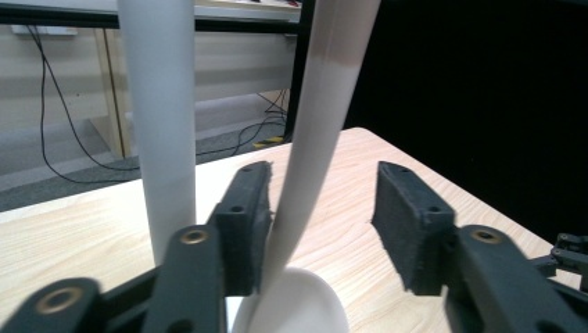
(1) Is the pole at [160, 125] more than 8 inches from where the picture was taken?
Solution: no
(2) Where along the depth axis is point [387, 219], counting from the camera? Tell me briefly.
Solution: I'd estimate 3.7 inches.
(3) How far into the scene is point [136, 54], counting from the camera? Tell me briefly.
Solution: Somewhere near 3.3 inches.
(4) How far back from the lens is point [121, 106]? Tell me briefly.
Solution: Somewhere near 46.3 inches.
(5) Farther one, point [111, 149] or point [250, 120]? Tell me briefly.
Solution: Point [250, 120] is more distant.
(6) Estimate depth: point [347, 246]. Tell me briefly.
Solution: Somewhere near 15.8 inches.
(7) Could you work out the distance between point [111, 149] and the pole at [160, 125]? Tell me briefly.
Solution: approx 55.9 inches
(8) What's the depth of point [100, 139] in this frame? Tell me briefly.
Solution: Point [100, 139] sits about 52.0 inches away.
